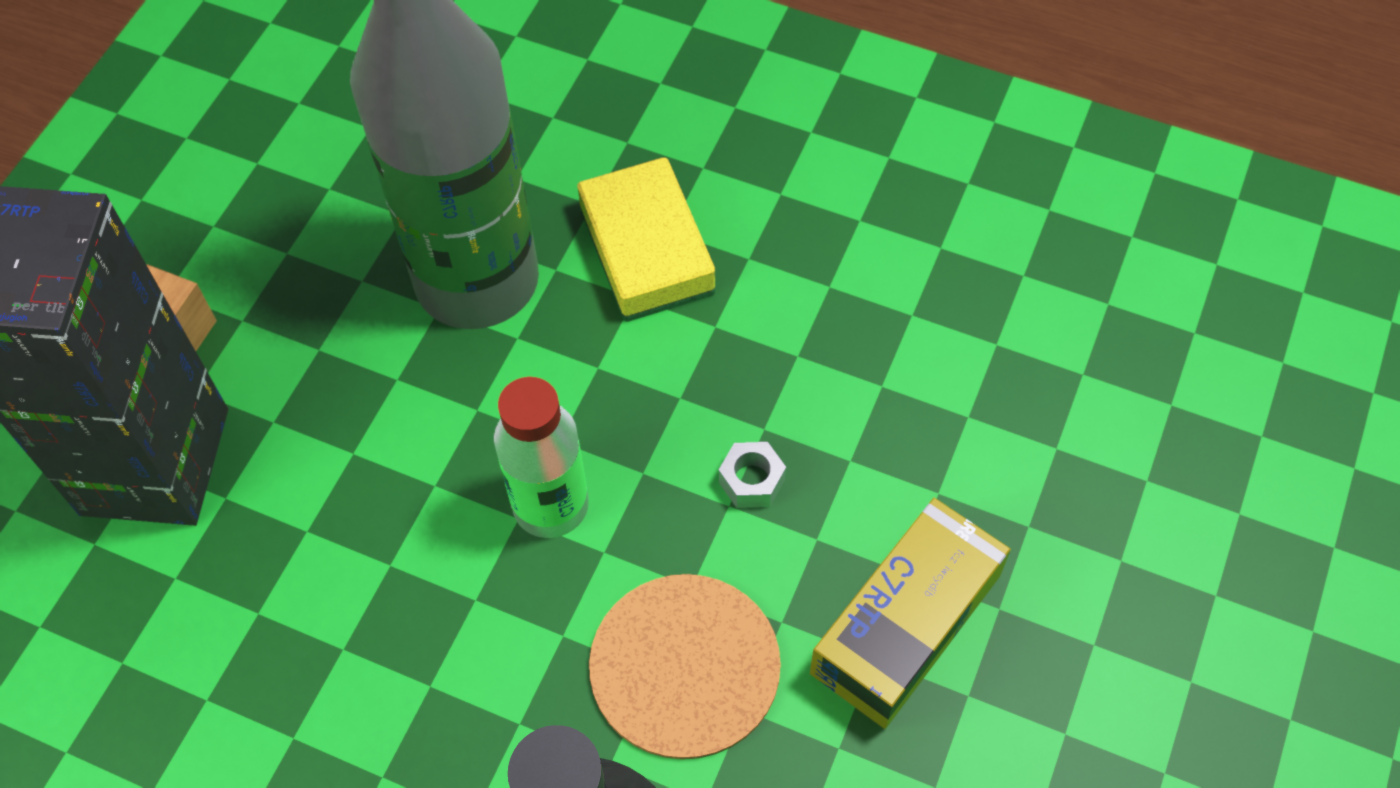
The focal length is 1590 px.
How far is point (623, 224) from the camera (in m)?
0.94
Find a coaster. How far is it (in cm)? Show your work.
Position in the image: (685, 666)
Opposite edges: (590, 666), (779, 666)
Apparent size = 779 − 590 = 189 px
Actual size ≈ 9.9 cm
Depth = focal length × actual size / apparent size = 1590 × 9.9 / 189 = 83.3 cm
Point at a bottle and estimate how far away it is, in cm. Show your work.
Position in the image: (540, 459)
Opposite edges: (500, 465), (579, 449)
Apparent size = √((579 − 500)² + (465 − 449)²) = 81 px
Actual size ≈ 4.1 cm
Depth = focal length × actual size / apparent size = 1590 × 4.1 / 81 = 80.5 cm
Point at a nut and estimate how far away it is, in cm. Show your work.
Position in the image: (752, 458)
Opposite edges: (719, 475), (784, 475)
Apparent size = 784 − 719 = 65 px
Actual size ≈ 3.6 cm
Depth = focal length × actual size / apparent size = 1590 × 3.6 / 65 = 88.1 cm
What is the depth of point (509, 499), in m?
0.86
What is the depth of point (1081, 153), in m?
1.00
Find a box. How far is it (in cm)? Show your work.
Position in the image: (908, 612)
Opposite edges: (843, 697), (973, 524)
Apparent size = √((973 − 843)² + (697 − 524)²) = 216 px
Actual size ≈ 11.4 cm
Depth = focal length × actual size / apparent size = 1590 × 11.4 / 216 = 83.9 cm
